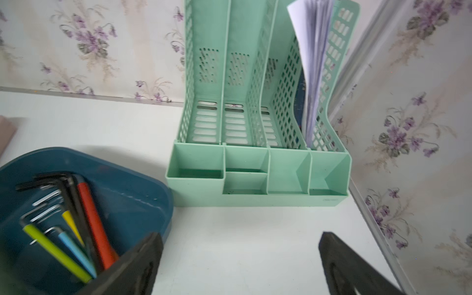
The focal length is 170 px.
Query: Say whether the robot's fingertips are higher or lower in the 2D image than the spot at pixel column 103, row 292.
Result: In the 2D image, the robot's fingertips appear higher than the spot at pixel column 103, row 292.
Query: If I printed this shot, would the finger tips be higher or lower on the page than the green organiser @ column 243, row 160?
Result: In the shot, the finger tips appear lower than the green organiser @ column 243, row 160.
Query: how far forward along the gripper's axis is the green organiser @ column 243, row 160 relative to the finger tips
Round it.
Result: Approx. 20 cm.
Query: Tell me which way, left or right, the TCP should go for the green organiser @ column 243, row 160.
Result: My answer: right.
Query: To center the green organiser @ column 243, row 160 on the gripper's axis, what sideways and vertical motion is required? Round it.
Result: It's 1 cm right and 7 cm down in the gripper's frame.
